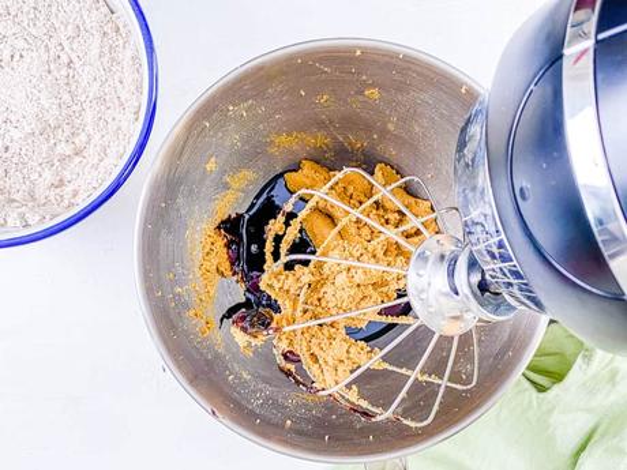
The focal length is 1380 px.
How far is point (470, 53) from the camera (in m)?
0.794
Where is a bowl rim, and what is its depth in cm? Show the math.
Position in the image: (142, 278)
Edge pixels: (252, 57), (350, 462)
Apparent span = √((350 − 252)² + (462 − 57)²) = 417 px
True span ≈ 21.1 cm
Depth = focal length × true span ÷ apparent span = 1380 × 21.1 ÷ 417 = 69.8 cm
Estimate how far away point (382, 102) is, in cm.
74.4
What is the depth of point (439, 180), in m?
0.768
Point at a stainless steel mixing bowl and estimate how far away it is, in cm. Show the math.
Position in the image: (239, 146)
Edge pixels: (304, 44), (316, 457)
Apparent span = √((316 − 304)² + (457 − 44)²) = 413 px
True span ≈ 22.0 cm
Depth = focal length × true span ÷ apparent span = 1380 × 22.0 ÷ 413 = 73.5 cm
